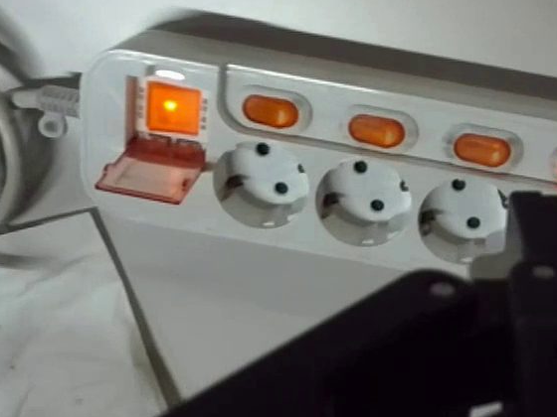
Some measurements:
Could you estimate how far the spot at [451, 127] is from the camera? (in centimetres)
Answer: About 27.6 cm.
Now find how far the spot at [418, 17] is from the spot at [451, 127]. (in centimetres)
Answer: About 5.1 cm.
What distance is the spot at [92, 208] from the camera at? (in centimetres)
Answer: About 37.6 cm.
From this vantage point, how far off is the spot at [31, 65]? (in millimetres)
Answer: About 347 mm.
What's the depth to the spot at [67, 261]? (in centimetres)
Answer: About 38.6 cm.
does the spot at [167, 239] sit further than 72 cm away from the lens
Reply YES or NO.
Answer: NO.
